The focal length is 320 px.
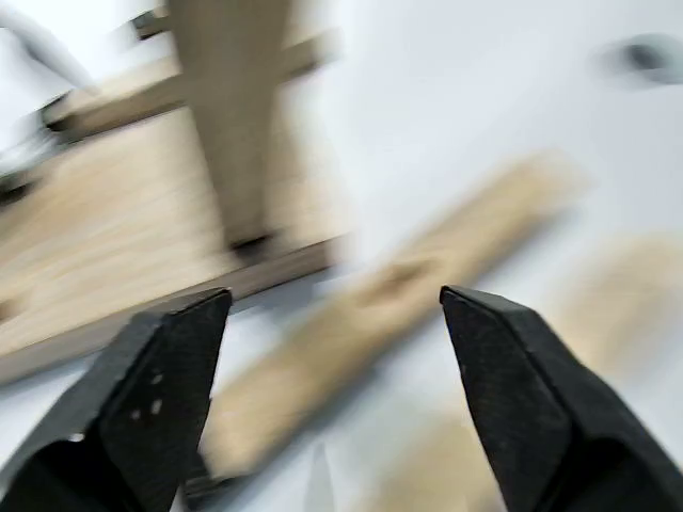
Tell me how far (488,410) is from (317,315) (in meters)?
0.103

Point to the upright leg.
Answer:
(229,129)

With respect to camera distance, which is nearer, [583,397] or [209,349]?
[583,397]

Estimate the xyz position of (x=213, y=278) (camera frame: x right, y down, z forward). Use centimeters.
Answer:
(-6.7, 0.2, 17.5)

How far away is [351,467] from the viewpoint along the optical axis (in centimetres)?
14.8

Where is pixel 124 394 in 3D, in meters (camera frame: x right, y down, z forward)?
(-0.036, 0.020, 0.055)

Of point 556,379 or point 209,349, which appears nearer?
point 556,379

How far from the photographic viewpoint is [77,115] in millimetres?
267

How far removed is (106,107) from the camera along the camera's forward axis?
0.262 m

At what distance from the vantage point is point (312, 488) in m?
0.147

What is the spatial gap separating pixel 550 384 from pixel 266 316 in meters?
0.153

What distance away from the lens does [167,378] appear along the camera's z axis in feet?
0.215

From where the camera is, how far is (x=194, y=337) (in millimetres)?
78

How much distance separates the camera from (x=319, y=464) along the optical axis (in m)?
0.151

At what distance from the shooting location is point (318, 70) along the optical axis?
0.962 ft

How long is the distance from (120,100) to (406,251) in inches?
10.34

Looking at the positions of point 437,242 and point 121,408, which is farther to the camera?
point 437,242
